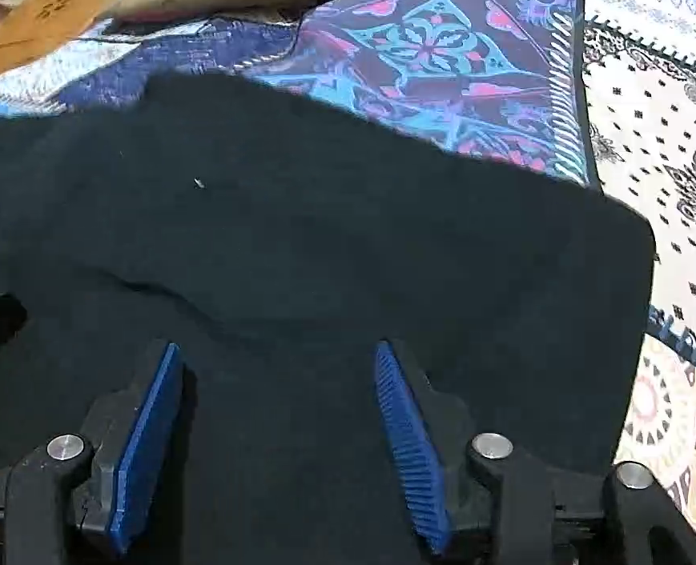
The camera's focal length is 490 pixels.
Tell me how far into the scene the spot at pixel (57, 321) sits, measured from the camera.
14 cm
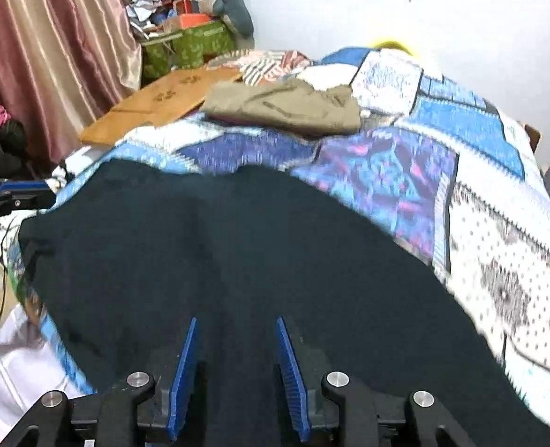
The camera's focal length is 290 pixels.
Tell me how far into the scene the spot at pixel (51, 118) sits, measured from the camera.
118 cm
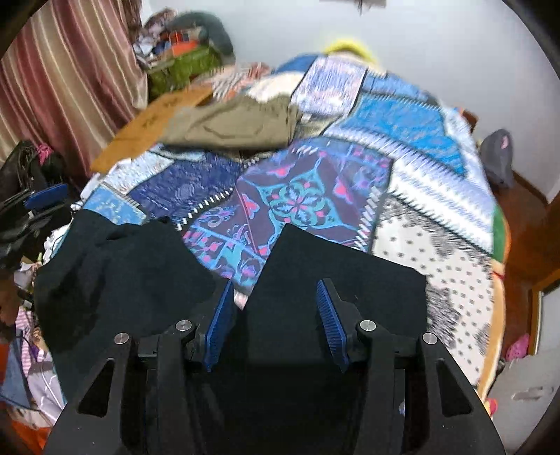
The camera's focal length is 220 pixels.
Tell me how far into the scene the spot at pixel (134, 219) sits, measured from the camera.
31 cm
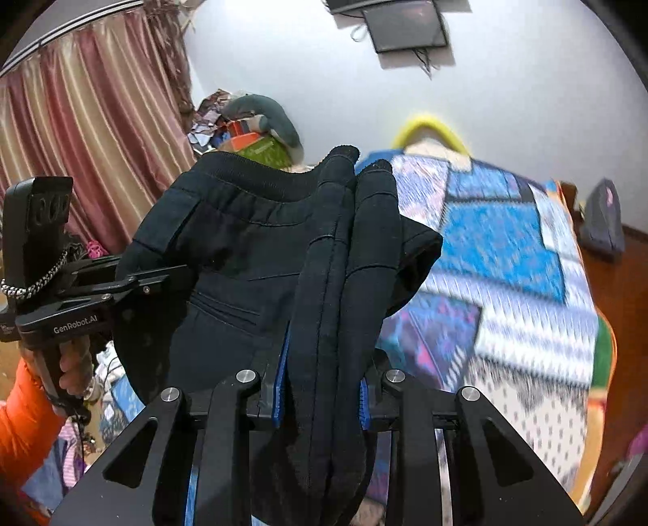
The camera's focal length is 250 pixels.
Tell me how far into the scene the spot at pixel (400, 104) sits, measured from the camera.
114 cm
